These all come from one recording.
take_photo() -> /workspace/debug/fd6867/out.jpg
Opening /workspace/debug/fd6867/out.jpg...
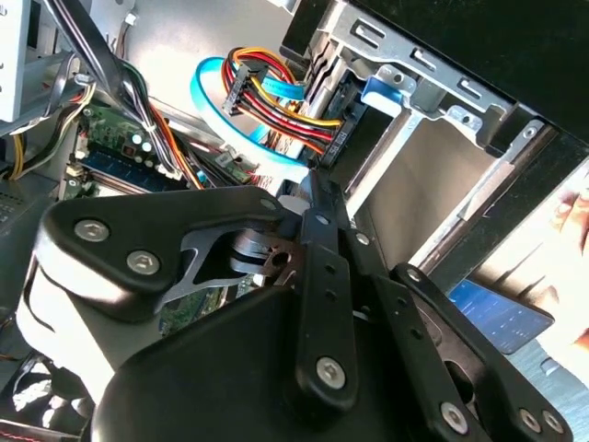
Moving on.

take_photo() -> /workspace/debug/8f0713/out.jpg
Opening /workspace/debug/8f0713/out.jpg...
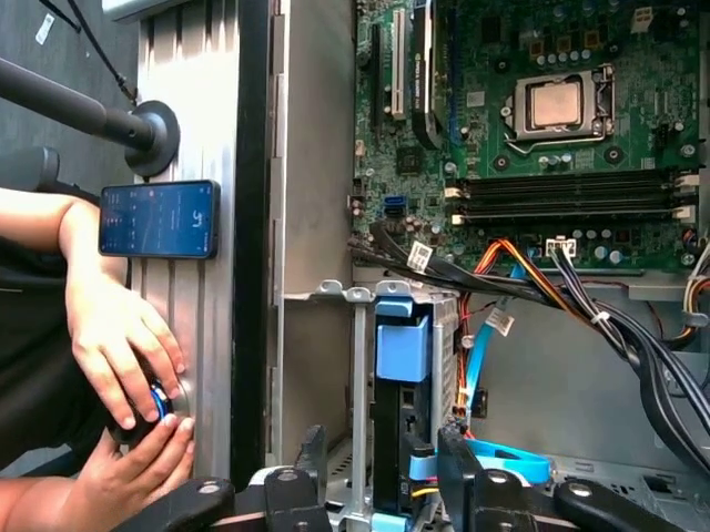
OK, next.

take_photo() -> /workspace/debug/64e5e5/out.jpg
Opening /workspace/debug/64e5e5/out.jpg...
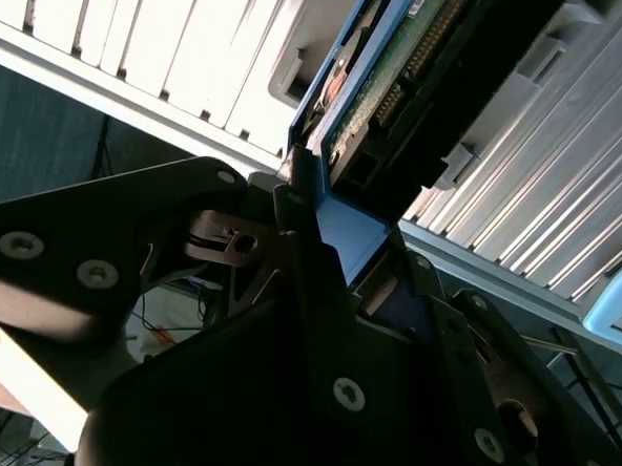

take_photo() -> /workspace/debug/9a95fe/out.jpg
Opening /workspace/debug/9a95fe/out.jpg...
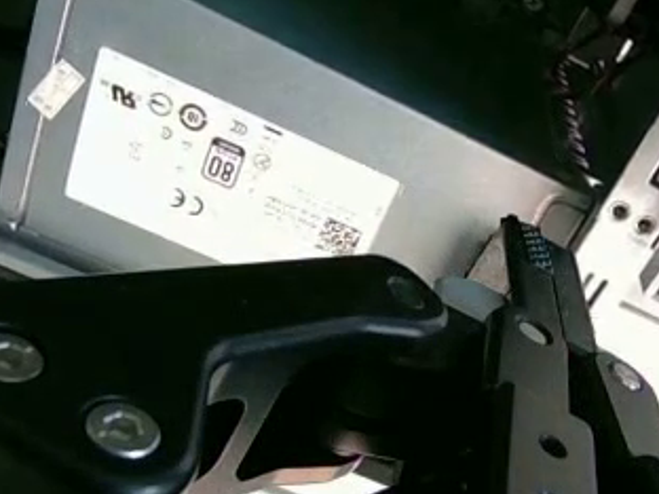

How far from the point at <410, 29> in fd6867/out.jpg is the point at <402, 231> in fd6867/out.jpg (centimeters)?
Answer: 15.0
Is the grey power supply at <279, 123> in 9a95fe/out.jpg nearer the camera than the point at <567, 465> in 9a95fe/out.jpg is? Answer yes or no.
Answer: no
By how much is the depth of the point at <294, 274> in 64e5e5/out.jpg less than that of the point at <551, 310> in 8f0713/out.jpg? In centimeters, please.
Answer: 24.8
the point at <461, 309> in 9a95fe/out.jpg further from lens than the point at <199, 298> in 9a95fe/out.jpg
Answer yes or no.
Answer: yes
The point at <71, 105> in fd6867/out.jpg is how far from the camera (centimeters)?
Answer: 28.4
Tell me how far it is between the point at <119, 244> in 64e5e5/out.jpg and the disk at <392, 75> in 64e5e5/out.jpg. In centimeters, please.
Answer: 8.3
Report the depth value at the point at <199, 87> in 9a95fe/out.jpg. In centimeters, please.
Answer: 21.1
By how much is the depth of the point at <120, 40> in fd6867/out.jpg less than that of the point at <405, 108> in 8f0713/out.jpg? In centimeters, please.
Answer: 7.3
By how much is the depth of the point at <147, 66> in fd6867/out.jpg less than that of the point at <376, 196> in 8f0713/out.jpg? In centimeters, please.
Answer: 7.2
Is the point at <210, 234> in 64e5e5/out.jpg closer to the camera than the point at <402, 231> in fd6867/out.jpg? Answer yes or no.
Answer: yes
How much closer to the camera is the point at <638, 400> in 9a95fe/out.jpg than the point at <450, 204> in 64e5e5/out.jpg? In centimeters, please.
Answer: 32.1
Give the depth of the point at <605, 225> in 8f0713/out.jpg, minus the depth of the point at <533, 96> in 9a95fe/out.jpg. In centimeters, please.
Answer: 4.1
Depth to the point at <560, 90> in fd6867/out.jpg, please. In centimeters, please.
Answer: 13.2
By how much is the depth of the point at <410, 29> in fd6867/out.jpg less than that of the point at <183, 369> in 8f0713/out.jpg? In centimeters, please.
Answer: 33.1
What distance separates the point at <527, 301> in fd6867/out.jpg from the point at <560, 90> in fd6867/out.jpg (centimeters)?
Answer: 38.3
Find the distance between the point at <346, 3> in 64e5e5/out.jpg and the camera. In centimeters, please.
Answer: 32.4
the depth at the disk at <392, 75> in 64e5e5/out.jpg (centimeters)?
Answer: 11.4
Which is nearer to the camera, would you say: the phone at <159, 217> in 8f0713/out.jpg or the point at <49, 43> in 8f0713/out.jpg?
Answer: phone at <159, 217> in 8f0713/out.jpg
